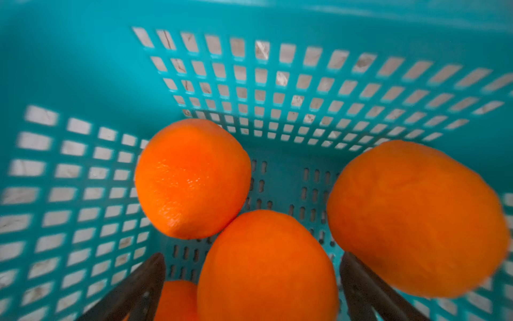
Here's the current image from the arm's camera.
Question: What left-right shift would put the TCP in line with the orange at pixel (193, 171)?
A. left by 0.032 m B. right by 0.032 m
Answer: A

Question: The basket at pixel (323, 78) closer than 0.2 m to the fingertips?
A. No B. Yes
Answer: B

Question: How far should I advance the hand so its fingertips are level with the orange at pixel (193, 171)?
A. 0.146 m B. 0.075 m C. 0.019 m D. 0.038 m
Answer: C

Question: From the gripper's perspective, how far above or below its aim is the orange at pixel (193, 171)?
A. down by 0.040 m B. up by 0.040 m
Answer: B

